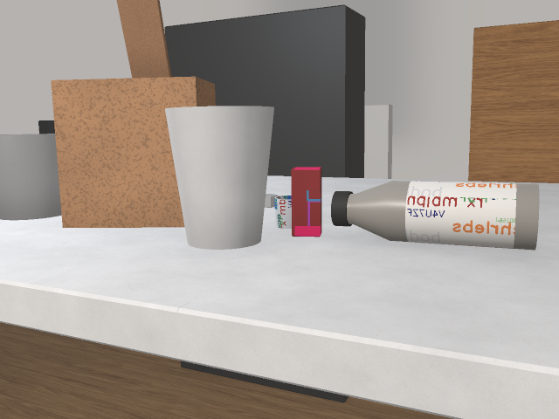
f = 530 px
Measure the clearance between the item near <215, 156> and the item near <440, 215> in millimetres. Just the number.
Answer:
55
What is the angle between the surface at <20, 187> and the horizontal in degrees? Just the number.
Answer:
84
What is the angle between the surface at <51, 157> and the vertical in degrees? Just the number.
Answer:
2
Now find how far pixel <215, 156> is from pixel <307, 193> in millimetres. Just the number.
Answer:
96
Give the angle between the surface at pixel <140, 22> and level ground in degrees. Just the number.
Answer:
67
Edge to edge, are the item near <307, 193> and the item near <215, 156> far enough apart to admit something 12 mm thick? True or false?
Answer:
true
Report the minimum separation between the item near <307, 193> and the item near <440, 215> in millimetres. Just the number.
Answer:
12
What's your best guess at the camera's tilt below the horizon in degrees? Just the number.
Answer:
9
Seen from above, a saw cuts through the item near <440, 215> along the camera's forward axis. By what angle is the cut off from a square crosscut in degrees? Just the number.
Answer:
22
